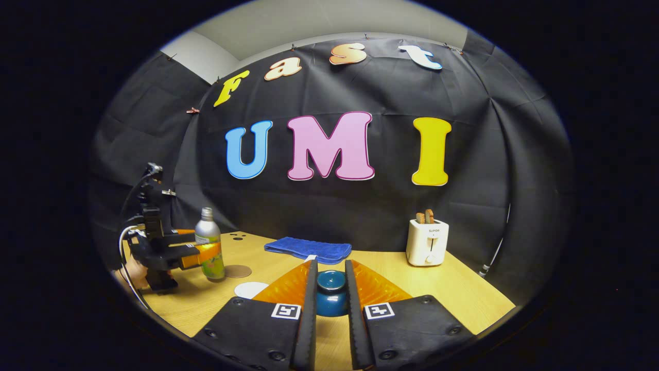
What's the distance to the teacup lid at (330, 282) from the camera position, in cm? Answer: 10.0
Which lies at a shorter distance from the camera: pixel (362, 296) or pixel (372, 185)? Answer: pixel (362, 296)
Am I right that pixel (256, 112) is closer to the camera than pixel (342, 68), or not? Answer: No
I want to know how far pixel (244, 102) is from the camera. Give it in cm. Answer: 84.1
